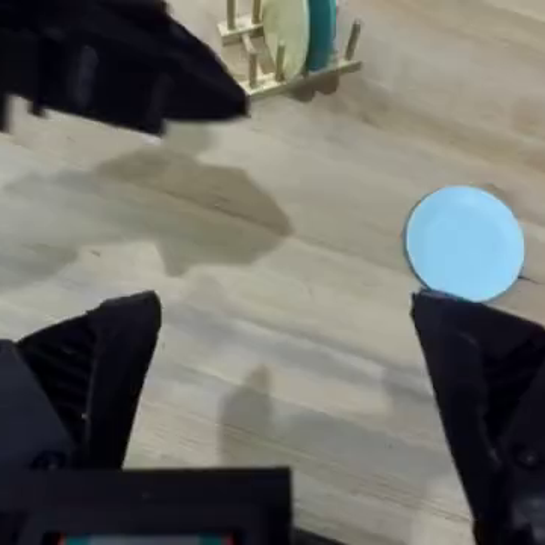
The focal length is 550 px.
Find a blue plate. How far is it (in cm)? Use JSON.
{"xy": [467, 241], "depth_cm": 53.2}
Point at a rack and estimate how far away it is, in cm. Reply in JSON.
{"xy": [306, 76], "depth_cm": 54.7}
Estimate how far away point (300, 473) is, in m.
0.483
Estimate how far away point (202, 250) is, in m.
0.520
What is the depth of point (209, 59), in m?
0.269
